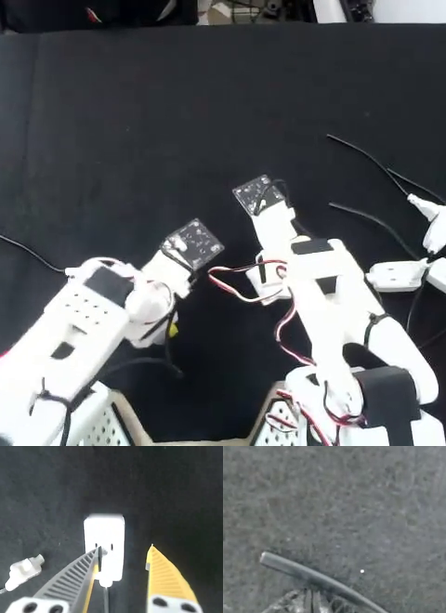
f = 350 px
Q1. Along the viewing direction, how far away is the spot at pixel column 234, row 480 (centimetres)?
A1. It's 10.5 centimetres away.

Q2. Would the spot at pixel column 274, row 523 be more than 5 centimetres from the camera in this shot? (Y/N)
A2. Y

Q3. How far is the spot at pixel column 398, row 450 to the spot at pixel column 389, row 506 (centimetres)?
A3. Around 1.7 centimetres.

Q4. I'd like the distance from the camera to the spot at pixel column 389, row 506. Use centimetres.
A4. Maybe 10.7 centimetres.

